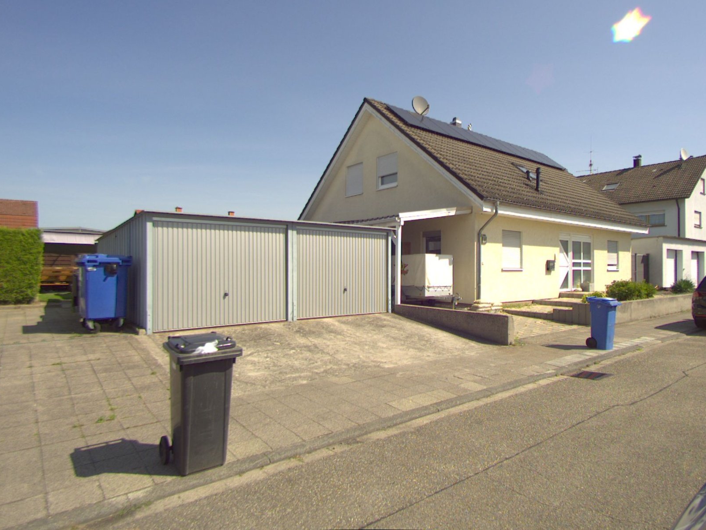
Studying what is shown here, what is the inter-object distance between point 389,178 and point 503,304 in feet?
20.6

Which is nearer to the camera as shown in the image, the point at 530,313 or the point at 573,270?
the point at 530,313

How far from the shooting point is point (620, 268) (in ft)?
61.8

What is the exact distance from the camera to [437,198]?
46.7 feet

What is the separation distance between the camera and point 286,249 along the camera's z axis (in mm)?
9262

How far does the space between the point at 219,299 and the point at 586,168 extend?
43.4 meters

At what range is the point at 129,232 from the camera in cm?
886

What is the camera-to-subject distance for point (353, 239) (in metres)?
10.3

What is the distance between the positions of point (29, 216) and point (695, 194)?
5855 cm

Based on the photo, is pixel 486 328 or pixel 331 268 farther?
pixel 331 268

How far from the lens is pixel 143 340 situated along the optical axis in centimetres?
718

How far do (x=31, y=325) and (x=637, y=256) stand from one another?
23129 millimetres

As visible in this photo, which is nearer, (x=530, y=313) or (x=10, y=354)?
(x=10, y=354)

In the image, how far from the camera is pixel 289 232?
9.28m

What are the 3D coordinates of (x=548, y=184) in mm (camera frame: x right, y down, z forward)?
(7788, -3078, 17032)

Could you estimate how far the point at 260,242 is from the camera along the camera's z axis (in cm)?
894

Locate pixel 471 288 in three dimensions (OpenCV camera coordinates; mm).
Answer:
(3614, 680, 13110)

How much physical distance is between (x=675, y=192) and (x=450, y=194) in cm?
2714

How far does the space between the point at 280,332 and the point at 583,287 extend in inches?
515

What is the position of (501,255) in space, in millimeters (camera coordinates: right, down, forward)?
(4700, -295, 13688)

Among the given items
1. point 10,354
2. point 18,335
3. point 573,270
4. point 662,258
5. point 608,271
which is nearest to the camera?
point 10,354

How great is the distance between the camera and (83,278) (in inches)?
303

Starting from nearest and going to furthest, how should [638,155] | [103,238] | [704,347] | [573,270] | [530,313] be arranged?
[704,347] → [103,238] → [530,313] → [573,270] → [638,155]
